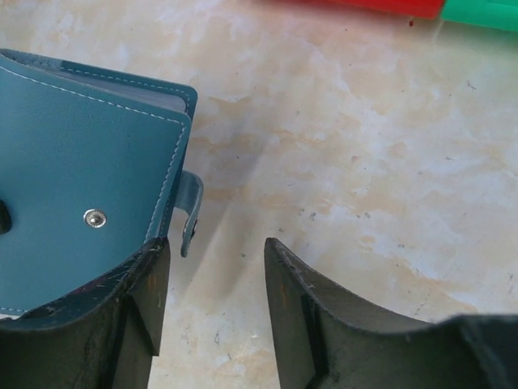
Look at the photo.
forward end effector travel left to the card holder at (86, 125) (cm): 2
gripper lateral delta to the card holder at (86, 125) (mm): left: 44
